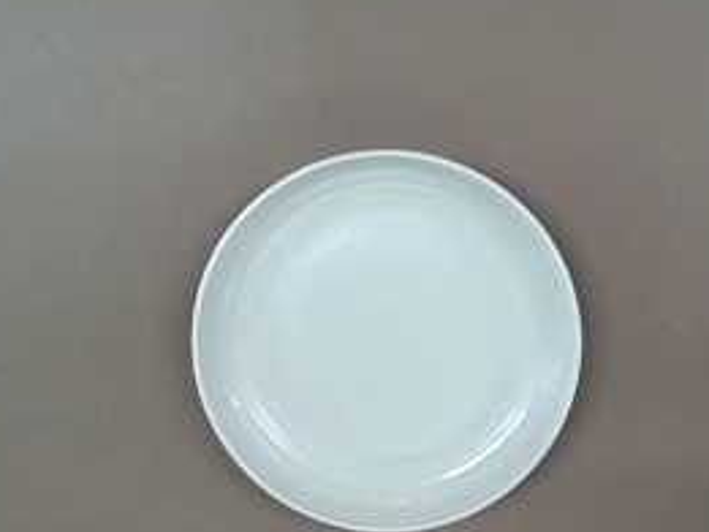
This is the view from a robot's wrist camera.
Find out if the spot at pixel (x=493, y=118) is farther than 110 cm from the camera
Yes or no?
No
